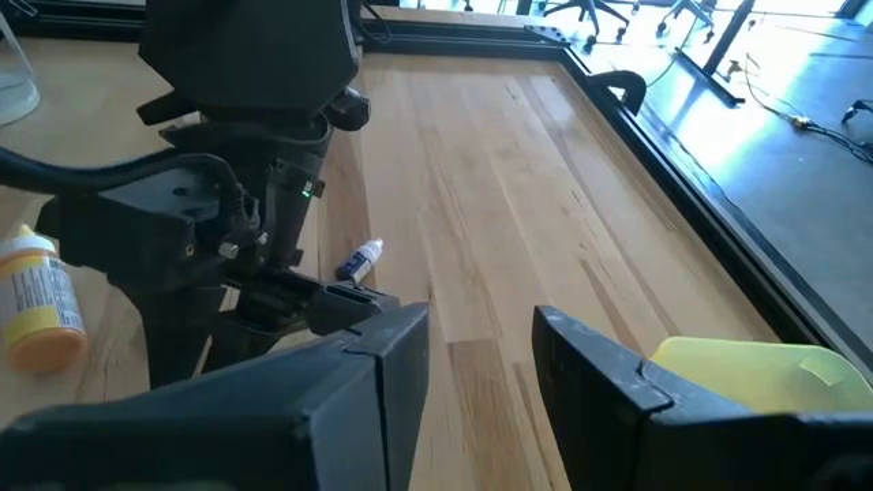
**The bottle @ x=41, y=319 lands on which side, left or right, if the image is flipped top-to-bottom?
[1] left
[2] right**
1

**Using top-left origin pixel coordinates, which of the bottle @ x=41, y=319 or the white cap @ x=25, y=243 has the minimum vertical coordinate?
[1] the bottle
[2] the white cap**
2

